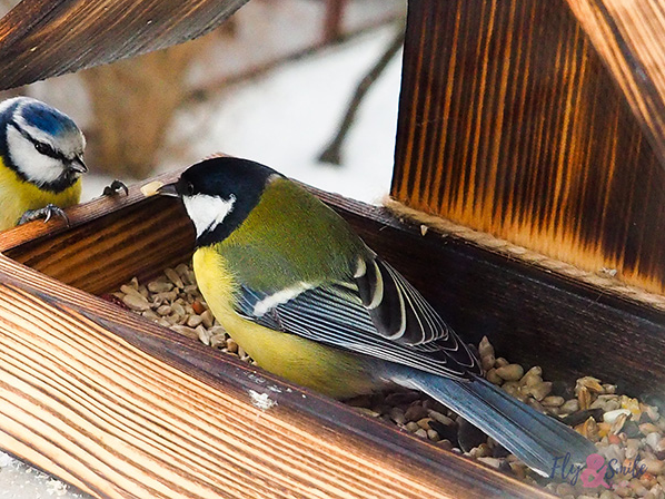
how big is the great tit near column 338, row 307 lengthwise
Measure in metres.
close to 0.128 m
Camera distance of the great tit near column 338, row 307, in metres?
About 0.410 m.
